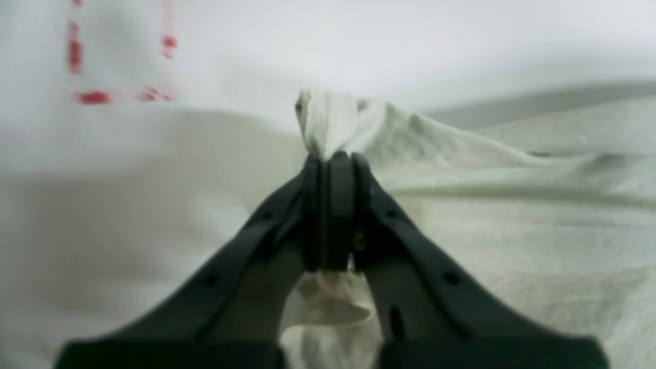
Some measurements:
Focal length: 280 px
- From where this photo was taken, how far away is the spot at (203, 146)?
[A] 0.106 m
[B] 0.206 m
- [B] 0.206 m
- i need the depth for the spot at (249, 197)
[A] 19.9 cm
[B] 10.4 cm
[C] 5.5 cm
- [A] 19.9 cm
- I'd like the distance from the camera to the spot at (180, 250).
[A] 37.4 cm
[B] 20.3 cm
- [B] 20.3 cm
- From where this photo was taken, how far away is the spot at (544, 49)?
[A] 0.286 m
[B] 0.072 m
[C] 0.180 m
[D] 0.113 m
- [C] 0.180 m
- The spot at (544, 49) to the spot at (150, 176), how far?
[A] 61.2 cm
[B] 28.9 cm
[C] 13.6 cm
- [B] 28.9 cm
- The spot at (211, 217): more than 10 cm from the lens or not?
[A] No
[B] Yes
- [B] Yes
